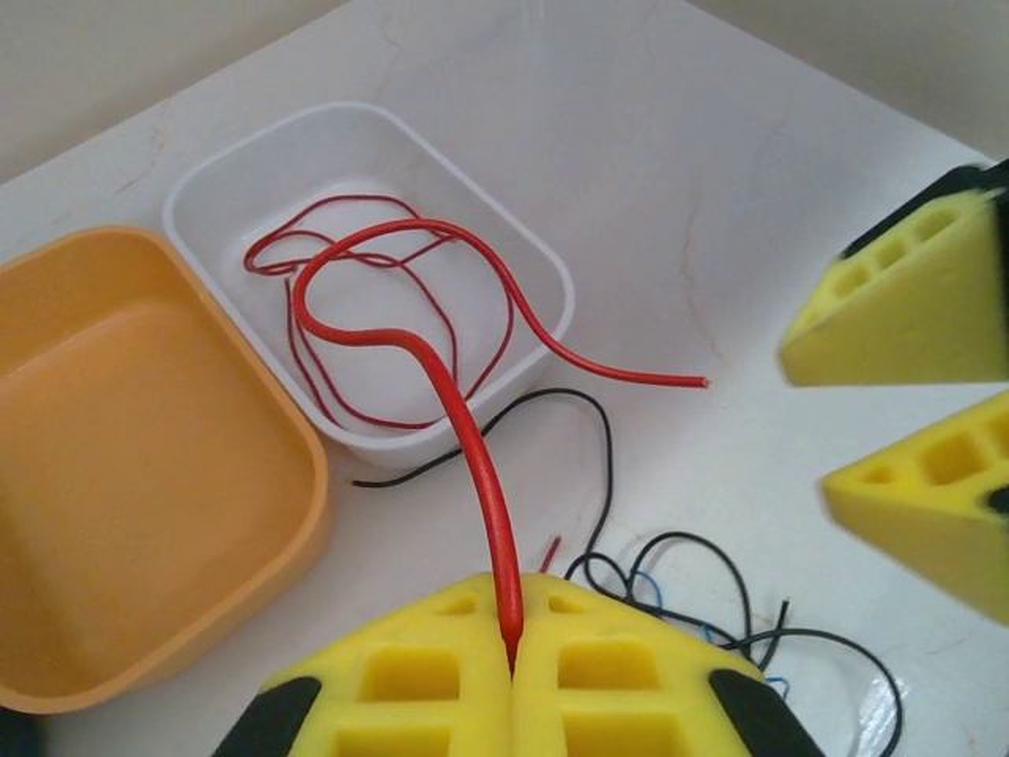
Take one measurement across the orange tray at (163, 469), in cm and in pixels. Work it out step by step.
Physical size ≈ 22.9 cm
Edge pixels: (164, 242), (164, 677)
Size in pixels = 677 - 242 = 435 px
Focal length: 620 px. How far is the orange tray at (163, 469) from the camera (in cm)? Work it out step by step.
Depth = focal length * physical size / size in pixels = 620 * 22.9 / 435 = 32.6 cm
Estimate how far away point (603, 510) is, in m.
0.352
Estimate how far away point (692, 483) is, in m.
0.360
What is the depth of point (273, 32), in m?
0.555
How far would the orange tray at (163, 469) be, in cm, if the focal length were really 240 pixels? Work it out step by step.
Depth = focal length * physical size / size in pixels = 240 * 22.9 / 435 = 12.6 cm
